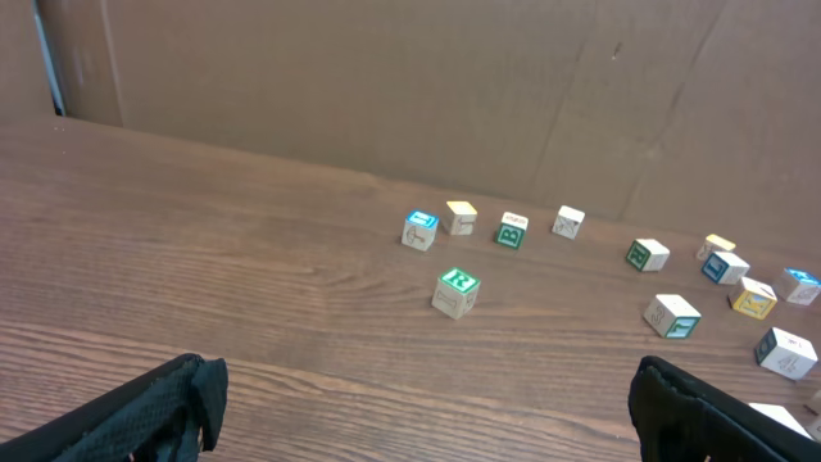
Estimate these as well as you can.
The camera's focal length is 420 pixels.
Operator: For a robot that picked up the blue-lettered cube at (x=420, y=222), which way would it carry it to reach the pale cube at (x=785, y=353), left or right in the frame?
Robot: Right.
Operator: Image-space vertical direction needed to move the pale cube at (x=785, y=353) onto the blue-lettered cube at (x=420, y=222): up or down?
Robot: Up.
